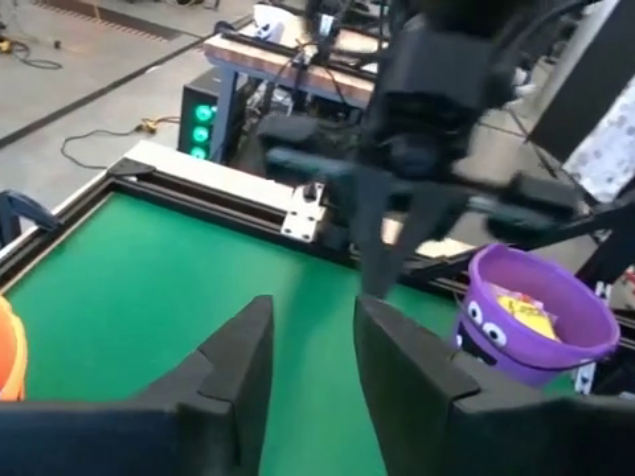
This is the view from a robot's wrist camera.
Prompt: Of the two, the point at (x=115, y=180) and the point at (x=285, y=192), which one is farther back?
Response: the point at (x=285, y=192)

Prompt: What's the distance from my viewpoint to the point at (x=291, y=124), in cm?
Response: 25.7 cm

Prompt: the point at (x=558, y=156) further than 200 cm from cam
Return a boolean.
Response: true

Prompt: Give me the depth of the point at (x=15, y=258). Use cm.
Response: 48.0 cm

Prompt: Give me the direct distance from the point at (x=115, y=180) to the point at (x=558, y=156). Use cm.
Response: 405.2 cm

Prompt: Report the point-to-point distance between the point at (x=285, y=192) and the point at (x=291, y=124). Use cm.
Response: 54.6 cm

